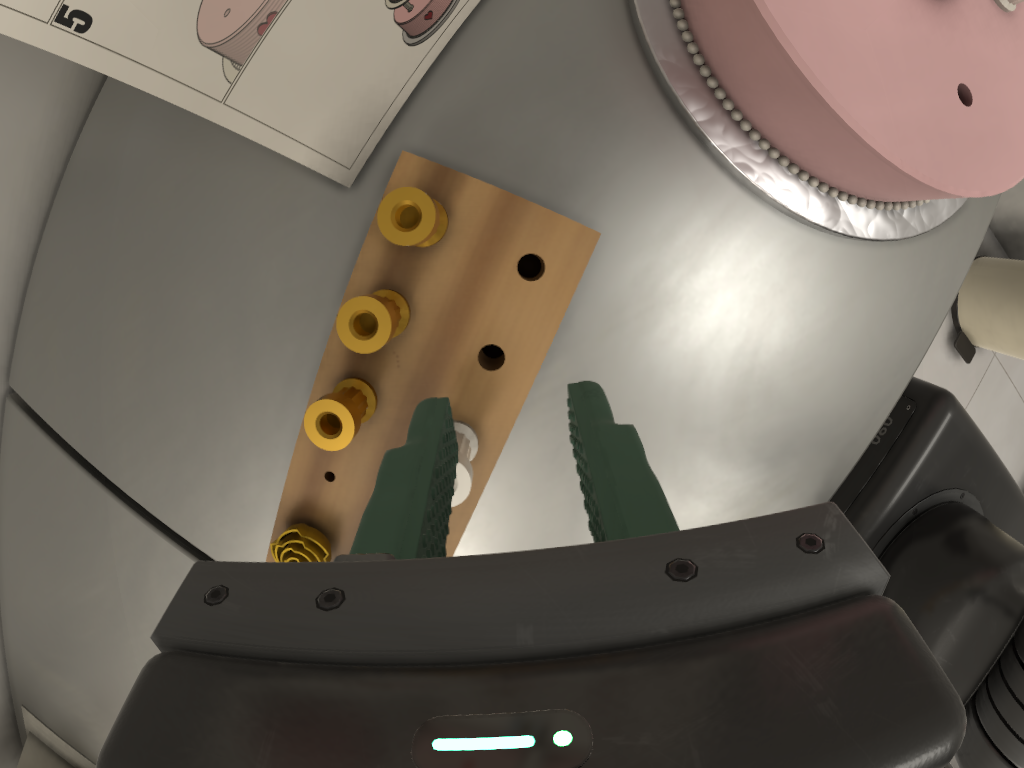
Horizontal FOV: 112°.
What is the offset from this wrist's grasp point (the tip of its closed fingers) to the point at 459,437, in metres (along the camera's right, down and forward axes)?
(-0.025, 0.015, 0.088)

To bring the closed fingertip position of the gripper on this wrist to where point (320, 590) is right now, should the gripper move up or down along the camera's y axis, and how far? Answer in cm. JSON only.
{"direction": "down", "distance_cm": 2.0}

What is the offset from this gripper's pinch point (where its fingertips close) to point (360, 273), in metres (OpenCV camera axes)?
(-0.074, -0.065, 0.082)

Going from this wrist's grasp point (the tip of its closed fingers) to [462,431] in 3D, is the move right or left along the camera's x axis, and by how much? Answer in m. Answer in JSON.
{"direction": "left", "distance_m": 0.024}

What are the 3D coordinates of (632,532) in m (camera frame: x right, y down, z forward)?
(0.022, 0.028, 0.093)

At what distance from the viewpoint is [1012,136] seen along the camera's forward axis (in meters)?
0.169

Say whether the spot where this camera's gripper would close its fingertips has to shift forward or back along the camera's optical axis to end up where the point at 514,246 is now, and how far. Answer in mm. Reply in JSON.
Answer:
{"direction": "forward", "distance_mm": 79}

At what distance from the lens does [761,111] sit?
0.741 ft

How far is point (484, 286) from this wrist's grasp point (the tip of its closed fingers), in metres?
0.102

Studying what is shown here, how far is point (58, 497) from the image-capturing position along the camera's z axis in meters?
0.323

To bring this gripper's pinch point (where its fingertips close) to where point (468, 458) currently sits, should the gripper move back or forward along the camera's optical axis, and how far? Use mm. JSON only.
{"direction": "forward", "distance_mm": 82}

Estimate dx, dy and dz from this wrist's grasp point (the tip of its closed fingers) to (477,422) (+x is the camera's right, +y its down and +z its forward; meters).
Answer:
(-0.017, 0.009, 0.100)

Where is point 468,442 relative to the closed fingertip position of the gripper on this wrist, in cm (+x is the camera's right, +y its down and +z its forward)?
(-2.1, 1.8, 9.2)

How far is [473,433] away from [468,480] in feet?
0.151

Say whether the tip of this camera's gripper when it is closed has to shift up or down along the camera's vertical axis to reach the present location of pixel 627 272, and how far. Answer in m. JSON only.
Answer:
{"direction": "up", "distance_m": 0.073}

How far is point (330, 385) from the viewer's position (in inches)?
10.21

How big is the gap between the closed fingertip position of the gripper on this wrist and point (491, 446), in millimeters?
106

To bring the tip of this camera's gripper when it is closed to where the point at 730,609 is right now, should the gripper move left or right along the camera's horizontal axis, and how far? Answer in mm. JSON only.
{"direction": "right", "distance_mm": 28}
